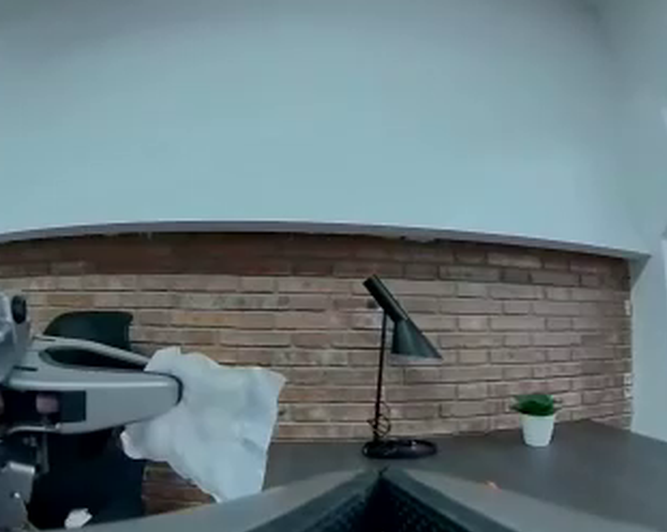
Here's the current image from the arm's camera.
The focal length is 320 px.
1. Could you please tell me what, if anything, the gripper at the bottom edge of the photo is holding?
It doesn't appear to be holding anything.
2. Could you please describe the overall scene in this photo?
A dark grey surface runs along a brick wall, with a black lamp and a small green plant in a white pot on it. On the left, a grey robotic arm or gripper is next to a crumpled white sheet of material. Above the bricks is a plain, pale wall.
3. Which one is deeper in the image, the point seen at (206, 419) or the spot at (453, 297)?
spot at (453, 297)
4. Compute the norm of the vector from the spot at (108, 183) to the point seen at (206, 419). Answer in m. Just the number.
1.13
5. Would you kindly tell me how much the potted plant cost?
I'm afraid the photo doesn't show what the plant cost.
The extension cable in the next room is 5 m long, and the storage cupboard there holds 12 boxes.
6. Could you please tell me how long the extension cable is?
5 m
